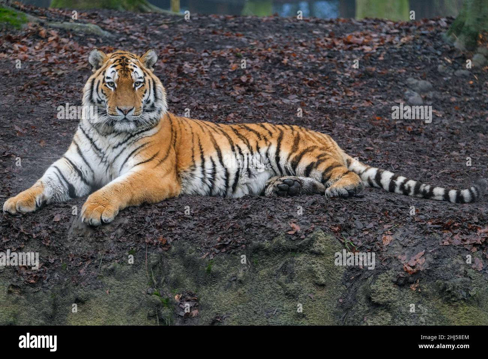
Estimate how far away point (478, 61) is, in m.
9.91
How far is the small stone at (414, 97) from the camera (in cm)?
902.3
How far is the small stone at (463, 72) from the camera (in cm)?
971.1
